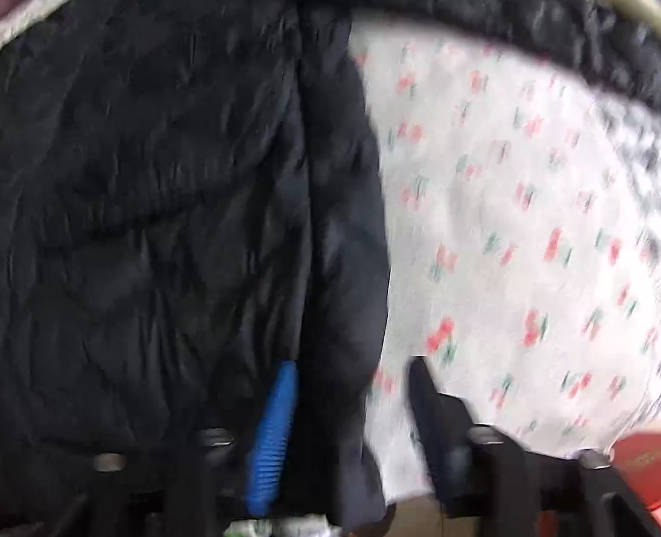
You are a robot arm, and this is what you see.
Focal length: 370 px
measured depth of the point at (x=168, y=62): 24.2cm
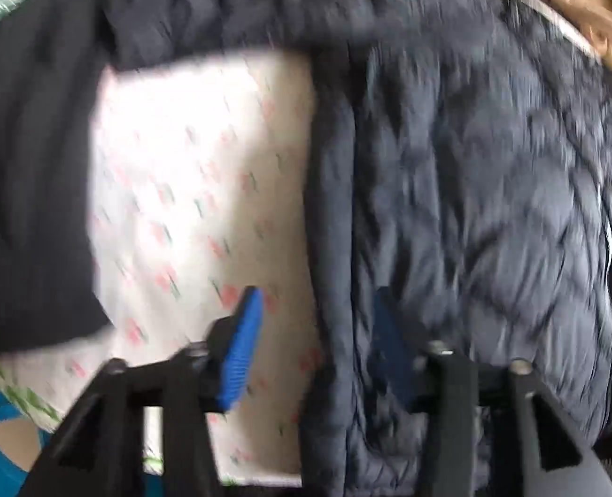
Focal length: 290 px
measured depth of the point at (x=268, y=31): 19.7cm
